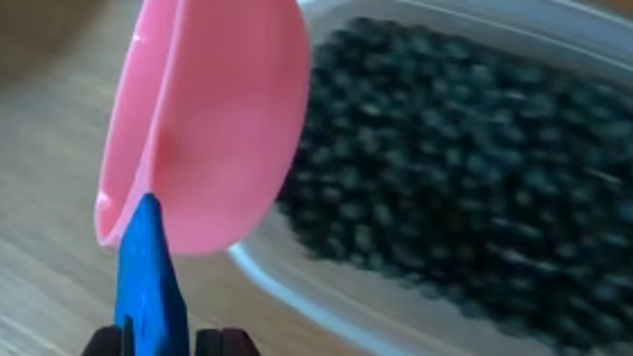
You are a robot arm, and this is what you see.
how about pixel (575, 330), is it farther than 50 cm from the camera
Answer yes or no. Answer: No
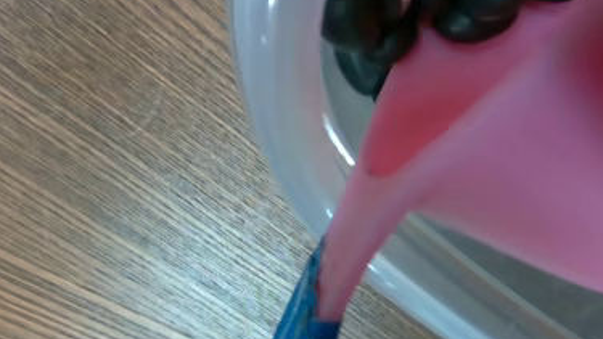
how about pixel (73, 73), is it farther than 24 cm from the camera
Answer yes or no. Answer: No
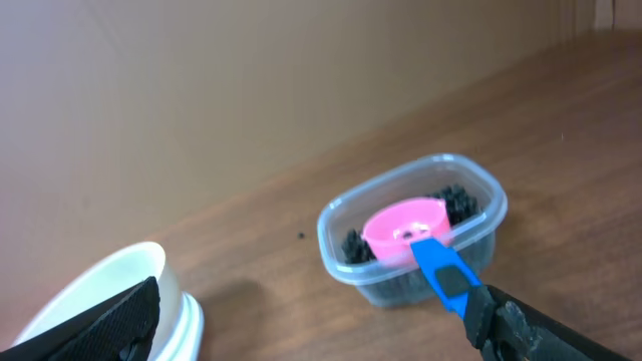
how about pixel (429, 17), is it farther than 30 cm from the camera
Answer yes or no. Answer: Yes
